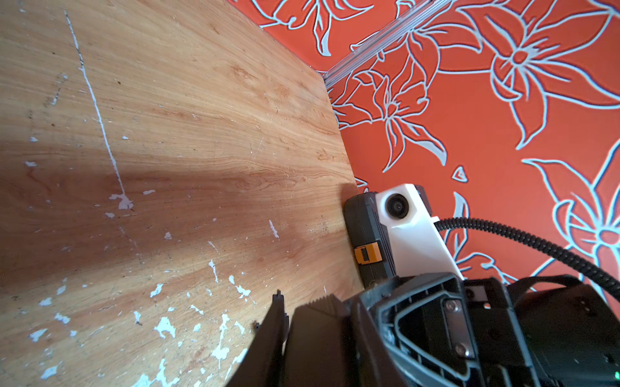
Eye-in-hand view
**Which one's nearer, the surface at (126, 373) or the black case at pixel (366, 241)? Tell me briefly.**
The surface at (126, 373) is closer.

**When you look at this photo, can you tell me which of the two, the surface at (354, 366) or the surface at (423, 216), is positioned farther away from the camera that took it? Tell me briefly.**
I'd go with the surface at (423, 216).

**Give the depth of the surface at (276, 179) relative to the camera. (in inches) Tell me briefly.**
It's about 14.3 inches away.

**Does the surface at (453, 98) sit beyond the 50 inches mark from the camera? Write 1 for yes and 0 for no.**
0

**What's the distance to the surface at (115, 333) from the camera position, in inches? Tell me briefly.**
Depth: 6.3 inches.

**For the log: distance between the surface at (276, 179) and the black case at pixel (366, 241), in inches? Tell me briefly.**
Looks like 9.5 inches.

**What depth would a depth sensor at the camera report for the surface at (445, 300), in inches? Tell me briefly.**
It's 5.9 inches away.

